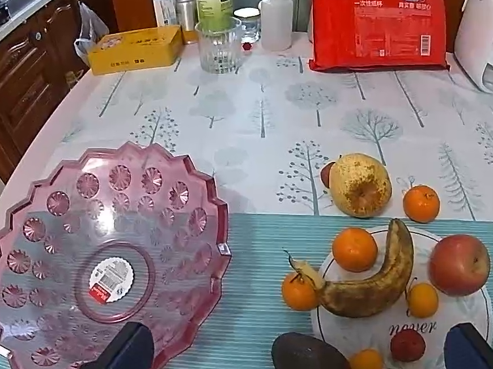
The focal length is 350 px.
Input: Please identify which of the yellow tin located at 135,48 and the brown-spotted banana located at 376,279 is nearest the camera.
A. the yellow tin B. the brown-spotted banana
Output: B
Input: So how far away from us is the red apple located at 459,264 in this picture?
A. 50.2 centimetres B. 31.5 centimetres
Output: B
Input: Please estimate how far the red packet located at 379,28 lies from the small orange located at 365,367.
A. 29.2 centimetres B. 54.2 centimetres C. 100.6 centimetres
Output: B
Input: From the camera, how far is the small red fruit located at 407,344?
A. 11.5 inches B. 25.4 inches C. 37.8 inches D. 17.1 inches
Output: A
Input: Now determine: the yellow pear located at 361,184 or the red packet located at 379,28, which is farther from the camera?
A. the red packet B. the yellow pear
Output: A
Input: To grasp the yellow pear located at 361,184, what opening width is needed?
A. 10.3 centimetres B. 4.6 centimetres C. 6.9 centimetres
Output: C
